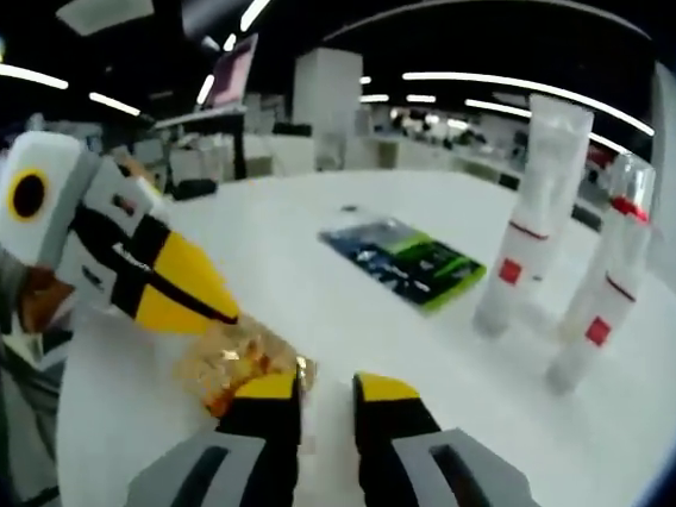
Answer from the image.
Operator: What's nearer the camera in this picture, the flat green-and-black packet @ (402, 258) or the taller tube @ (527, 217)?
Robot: The taller tube
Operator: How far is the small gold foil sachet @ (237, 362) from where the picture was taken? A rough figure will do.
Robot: 97 millimeters
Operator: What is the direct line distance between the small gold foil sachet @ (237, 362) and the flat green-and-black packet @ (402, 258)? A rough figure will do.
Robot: 196 millimeters
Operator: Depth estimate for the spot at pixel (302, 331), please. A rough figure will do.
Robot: 164 millimeters
